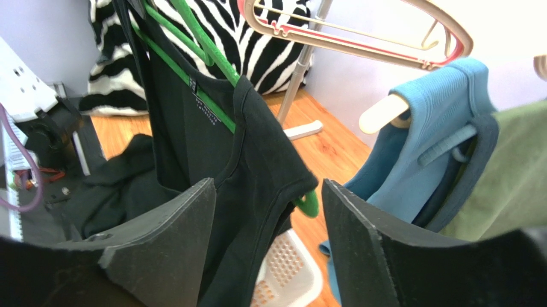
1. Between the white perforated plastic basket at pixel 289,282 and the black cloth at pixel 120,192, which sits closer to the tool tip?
black cloth
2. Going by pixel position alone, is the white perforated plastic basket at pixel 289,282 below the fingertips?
yes
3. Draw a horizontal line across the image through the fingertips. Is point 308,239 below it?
yes
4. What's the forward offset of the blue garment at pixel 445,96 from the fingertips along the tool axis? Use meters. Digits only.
0.11
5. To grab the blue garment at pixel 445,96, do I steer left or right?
right
